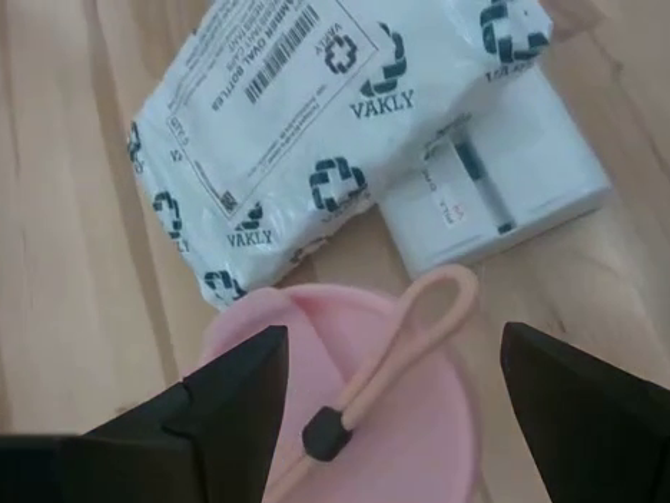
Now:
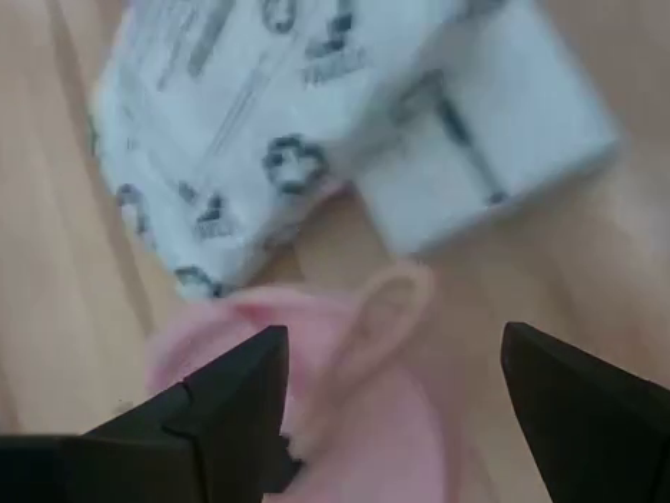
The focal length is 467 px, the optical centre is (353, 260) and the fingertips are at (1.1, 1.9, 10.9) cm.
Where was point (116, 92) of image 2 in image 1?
[168, 107]
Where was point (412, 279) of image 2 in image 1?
[458, 280]
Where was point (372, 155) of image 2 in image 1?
[399, 183]
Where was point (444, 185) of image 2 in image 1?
[460, 213]
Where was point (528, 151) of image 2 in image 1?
[535, 188]
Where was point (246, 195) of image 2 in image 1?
[286, 208]
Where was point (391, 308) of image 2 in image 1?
[434, 306]
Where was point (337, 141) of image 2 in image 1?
[378, 166]
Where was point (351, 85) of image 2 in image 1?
[397, 120]
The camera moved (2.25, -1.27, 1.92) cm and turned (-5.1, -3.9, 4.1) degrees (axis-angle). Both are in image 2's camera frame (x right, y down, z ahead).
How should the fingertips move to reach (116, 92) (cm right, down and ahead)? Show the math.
Match in image 1: (168, 107)
Lens distortion: small
Corrected for the turn = (168, 107) rotated by (5.1, 3.9, -4.1) degrees = (187, 77)
Shift in x = 187 - 116 = 71 px
Pixels from centre = 187 - 353 = -166 px
Depth = (focal length · move right - pixels from centre · move ahead) / shift = (467 · 2.25 - (-166) · 1.92) / 71 = (1050.75 - (-318.72)) / 71 = 1369.47 / 71 = 19.3 cm
Right of the camera = (x - centre x) · depth / focal length = (116 - 353) · 19.3 / 467 = -9.8 cm
Down from the camera = (y - centre y) · depth / focal length = (92 - 260) · 19.3 / 467 = -6.9 cm
From the fingertips = (right, down, depth) - fingertips = (-9.8, -6.9, 19.3) - (1.1, 1.9, 10.9) = (-10.9, -8.8, 8.4) cm
Would the fingertips close on that exact spot? no
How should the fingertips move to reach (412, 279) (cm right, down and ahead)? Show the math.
Match in image 1: (458, 280)
Lens distortion: small
Corrected for the turn = (458, 280) rotated by (5.1, 3.9, -4.1) degrees = (492, 230)
Shift in x = 492 - 412 = 80 px
Pixels from centre = 492 - 353 = 139 px
Depth = (focal length · move right - pixels from centre · move ahead) / shift = (467 · 2.25 - 139 · 1.92) / 80 = (1050.75 - 266.88) / 80 = 783.87 / 80 = 9.8 cm
Right of the camera = (x - centre x) · depth / focal length = (412 - 353) · 9.8 / 467 = 1.2 cm
Down from the camera = (y - centre y) · depth / focal length = (279 - 260) · 9.8 / 467 = 0.4 cm
From the fingertips = (right, down, depth) - fingertips = (1.2, 0.4, 9.8) - (1.1, 1.9, 10.9) = (0.1, -1.5, -1.1) cm
Would the fingertips close on that exact spot? maybe
